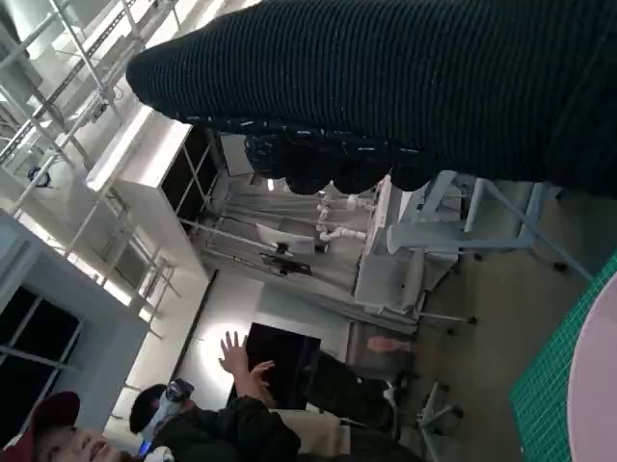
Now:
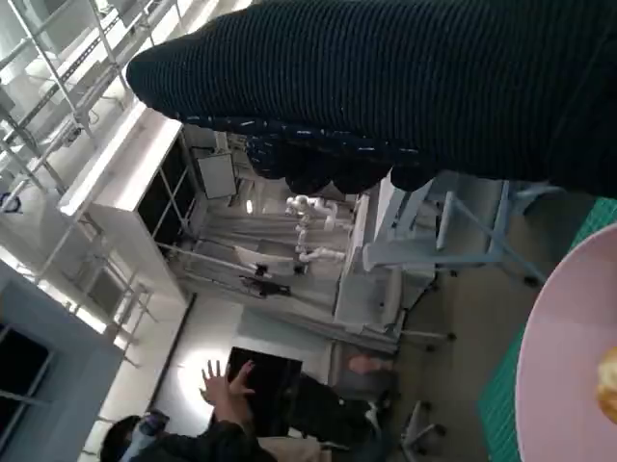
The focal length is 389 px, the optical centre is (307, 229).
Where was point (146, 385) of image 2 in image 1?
[169, 356]
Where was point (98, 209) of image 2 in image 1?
[124, 185]
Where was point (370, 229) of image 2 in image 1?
[394, 210]
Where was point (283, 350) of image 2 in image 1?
[302, 328]
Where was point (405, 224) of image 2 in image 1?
[431, 206]
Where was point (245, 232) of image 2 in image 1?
[266, 210]
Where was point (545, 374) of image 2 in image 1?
[601, 374]
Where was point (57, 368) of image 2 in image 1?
[86, 337]
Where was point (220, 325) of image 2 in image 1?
[240, 301]
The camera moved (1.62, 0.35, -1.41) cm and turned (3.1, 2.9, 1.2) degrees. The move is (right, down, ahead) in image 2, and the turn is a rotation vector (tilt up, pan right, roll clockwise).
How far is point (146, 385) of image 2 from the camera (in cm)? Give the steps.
Same point in image 1: (169, 356)
Lens distortion: small
Corrected for the turn = (169, 356) rotated by (-3.1, -2.9, -1.2) degrees = (146, 386)
Disparity in y = 386 - 385 = 1 px, too small to triangulate
Depth by eye ~ 398.8 cm
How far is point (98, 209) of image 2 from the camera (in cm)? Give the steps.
Same point in image 1: (124, 185)
Lens distortion: small
Corrected for the turn = (124, 185) rotated by (-3.1, -2.9, -1.2) degrees = (100, 209)
Disparity in x = 100 - 98 = 2 px, too small to triangulate
Depth by eye ~ 303.6 cm
